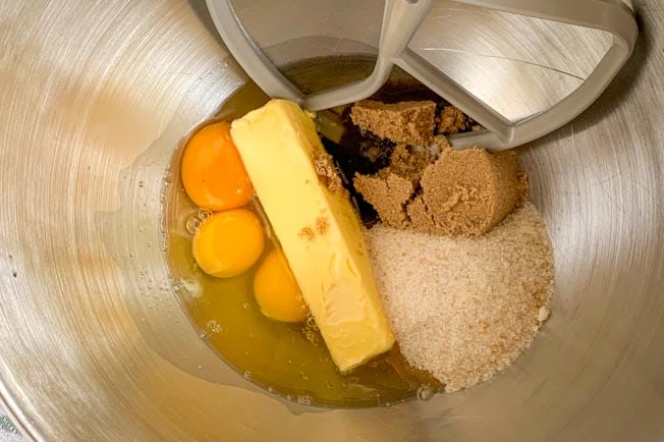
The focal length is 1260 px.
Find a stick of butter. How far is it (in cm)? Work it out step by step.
Position in the image: (315, 229)
Opposite edges: (264, 107), (369, 358)
Apparent size = √((369 − 264)² + (358 − 107)²) = 272 px
True size ≈ 11.2 cm
Depth = focal length × true size / apparent size = 1260 × 11.2 / 272 = 51.9 cm
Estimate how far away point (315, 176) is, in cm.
51.5
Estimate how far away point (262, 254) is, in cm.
55.1
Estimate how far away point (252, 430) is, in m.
0.49
